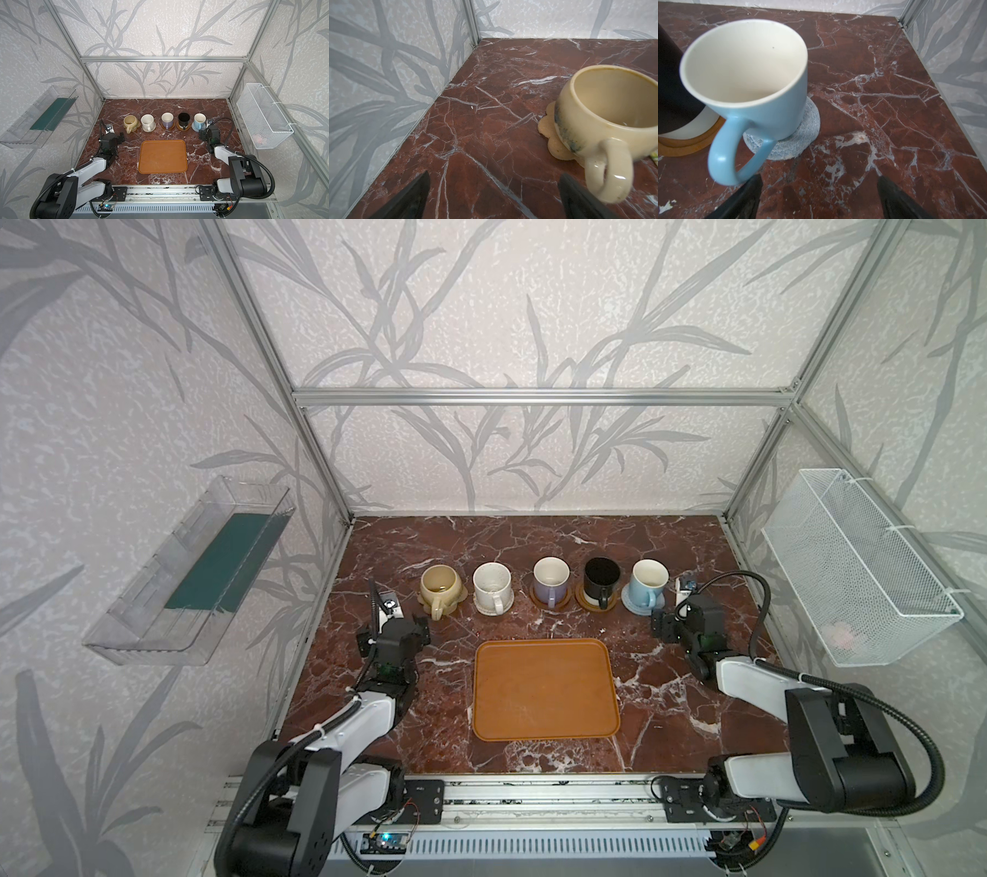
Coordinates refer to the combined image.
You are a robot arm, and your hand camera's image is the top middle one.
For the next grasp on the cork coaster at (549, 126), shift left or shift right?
right
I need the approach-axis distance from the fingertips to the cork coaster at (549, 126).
roughly 12.0 centimeters
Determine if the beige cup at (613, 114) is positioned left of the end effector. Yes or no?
no
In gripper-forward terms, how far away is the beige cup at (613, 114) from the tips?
roughly 9.3 centimeters
